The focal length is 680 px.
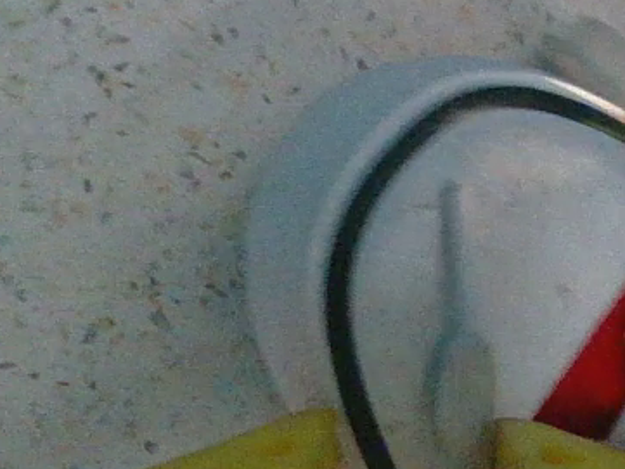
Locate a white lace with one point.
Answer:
[459,383]

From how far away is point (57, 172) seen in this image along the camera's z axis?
0.126m

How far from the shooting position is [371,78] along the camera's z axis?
5.21 inches

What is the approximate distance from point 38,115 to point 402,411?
0.083 m

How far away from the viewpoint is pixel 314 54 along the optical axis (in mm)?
135

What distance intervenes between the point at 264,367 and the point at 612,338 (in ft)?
0.210

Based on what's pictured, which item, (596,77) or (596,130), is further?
(596,77)

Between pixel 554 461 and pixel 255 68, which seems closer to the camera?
pixel 554 461

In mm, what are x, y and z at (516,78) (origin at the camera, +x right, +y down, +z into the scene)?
(31, -24, 99)

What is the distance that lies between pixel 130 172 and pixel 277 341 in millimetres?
42

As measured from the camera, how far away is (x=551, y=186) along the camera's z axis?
96mm

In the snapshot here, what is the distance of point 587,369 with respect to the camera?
9.6 centimetres

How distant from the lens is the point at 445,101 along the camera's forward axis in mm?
94

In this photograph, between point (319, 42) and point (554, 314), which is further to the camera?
point (319, 42)

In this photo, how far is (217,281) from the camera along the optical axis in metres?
0.130

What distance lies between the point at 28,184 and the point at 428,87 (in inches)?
2.89

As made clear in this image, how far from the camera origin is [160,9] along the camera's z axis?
0.130 metres

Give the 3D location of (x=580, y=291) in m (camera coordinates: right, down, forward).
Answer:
(0.039, 0.008, 0.095)
